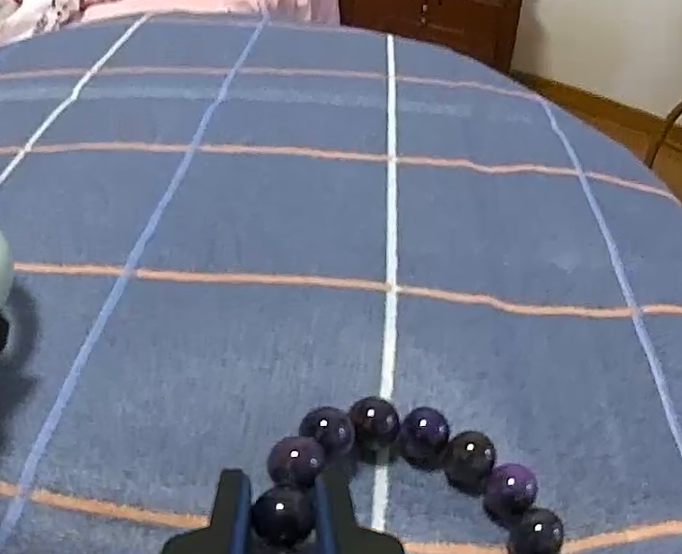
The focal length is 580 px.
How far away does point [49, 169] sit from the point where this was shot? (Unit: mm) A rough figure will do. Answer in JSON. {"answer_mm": 245}
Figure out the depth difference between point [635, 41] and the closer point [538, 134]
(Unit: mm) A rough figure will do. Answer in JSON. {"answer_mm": 1427}
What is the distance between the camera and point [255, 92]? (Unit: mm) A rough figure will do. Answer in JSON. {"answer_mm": 308}
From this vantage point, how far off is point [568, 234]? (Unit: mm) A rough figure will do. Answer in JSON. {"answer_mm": 227}
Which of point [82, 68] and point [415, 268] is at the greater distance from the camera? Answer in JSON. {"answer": "point [82, 68]"}
